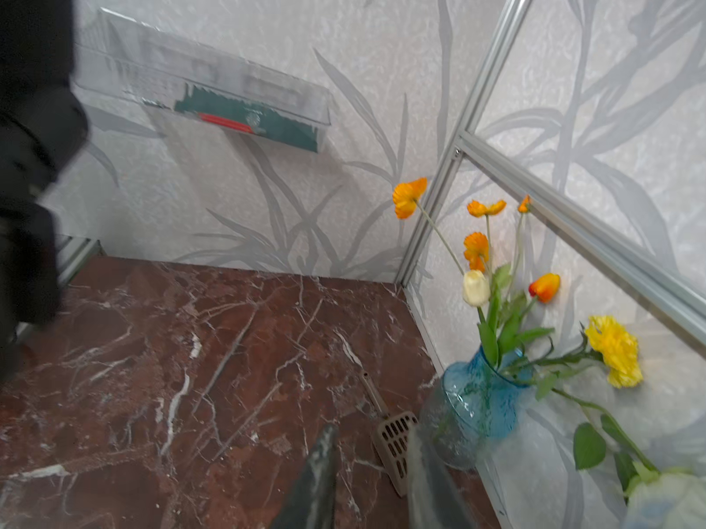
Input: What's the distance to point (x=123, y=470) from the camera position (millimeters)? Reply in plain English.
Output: 389 mm from the camera.
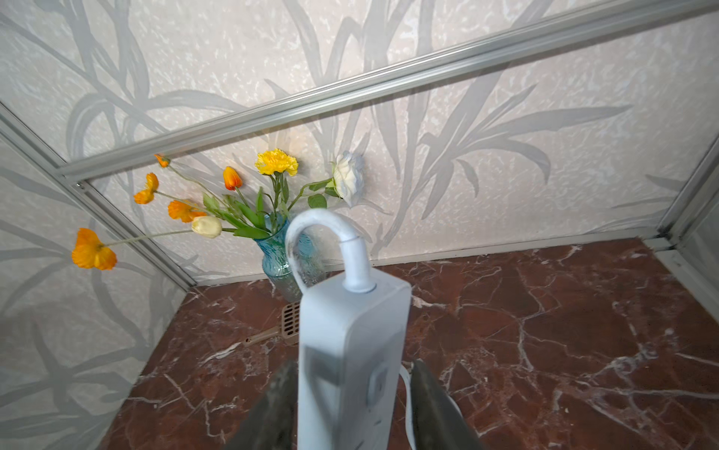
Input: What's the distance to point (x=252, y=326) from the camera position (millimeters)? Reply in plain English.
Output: 613 mm from the camera.
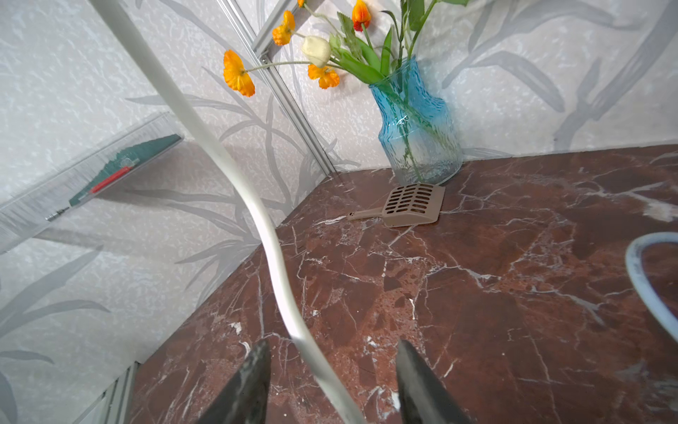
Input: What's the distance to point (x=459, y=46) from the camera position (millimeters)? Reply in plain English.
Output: 369 mm from the camera.
